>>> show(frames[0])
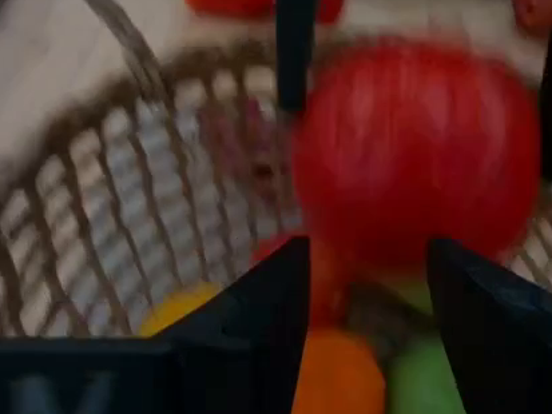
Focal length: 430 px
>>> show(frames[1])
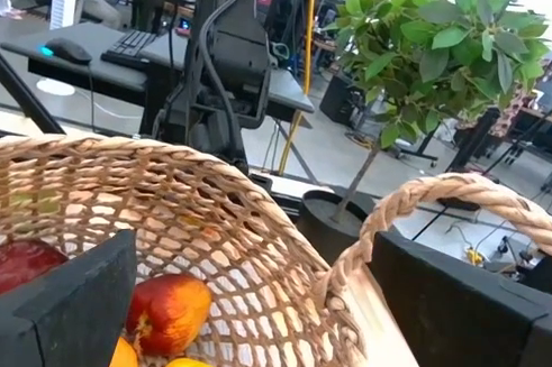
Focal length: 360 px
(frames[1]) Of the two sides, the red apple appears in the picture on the left.
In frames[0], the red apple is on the right.
